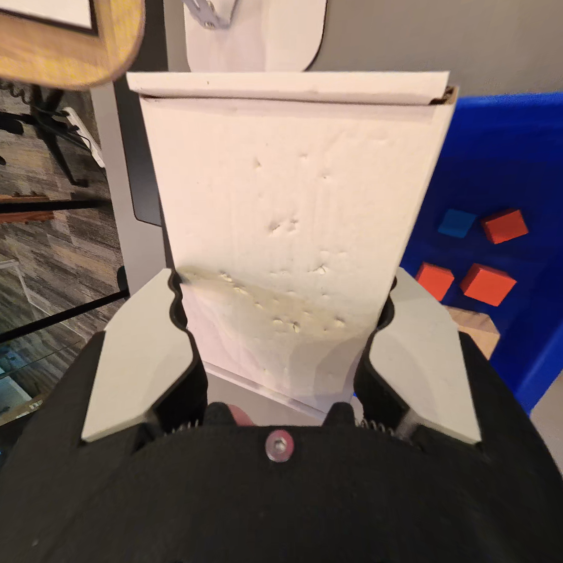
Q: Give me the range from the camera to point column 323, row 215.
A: 3.2 inches
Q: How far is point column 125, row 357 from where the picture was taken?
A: 2.8 inches
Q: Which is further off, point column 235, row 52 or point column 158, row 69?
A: point column 158, row 69
